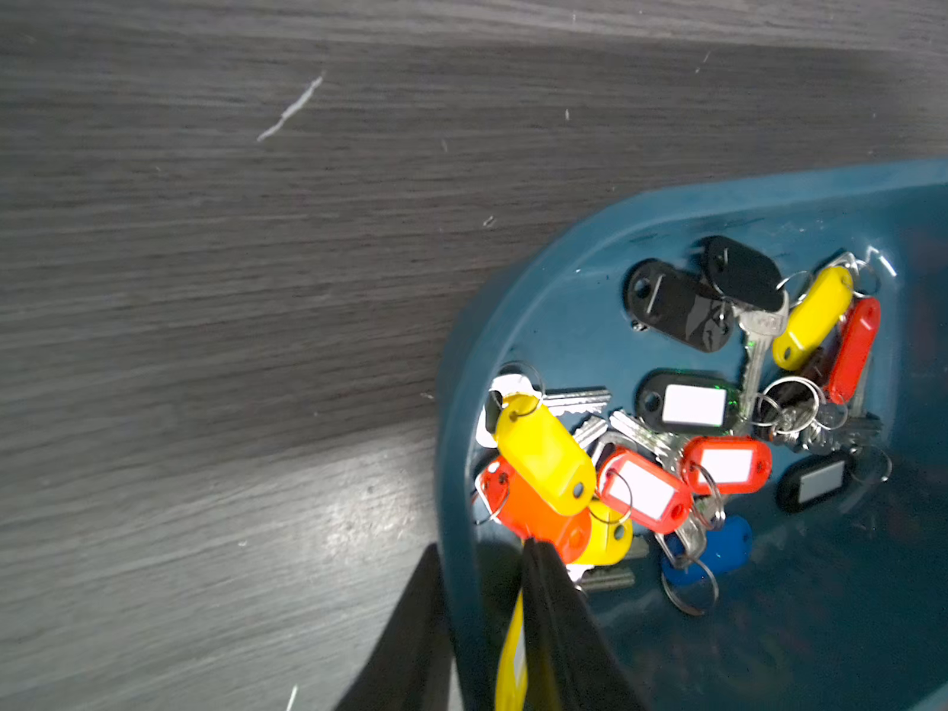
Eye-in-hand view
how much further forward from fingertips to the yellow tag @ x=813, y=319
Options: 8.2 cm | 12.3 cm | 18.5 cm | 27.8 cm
8.2 cm

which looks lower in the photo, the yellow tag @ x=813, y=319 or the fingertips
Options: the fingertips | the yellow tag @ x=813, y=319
the fingertips

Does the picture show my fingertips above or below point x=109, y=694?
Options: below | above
above

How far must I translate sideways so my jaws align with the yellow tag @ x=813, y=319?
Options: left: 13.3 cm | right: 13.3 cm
right: 13.3 cm

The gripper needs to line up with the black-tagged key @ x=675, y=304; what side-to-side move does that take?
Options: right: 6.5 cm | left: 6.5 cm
right: 6.5 cm

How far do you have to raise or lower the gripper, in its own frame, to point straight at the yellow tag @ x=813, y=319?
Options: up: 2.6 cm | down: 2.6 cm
up: 2.6 cm

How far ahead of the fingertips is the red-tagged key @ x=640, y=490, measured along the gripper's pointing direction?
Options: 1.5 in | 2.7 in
1.5 in

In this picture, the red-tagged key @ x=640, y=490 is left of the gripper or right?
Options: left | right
right

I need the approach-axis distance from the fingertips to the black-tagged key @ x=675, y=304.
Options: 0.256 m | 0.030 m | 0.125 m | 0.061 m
0.061 m

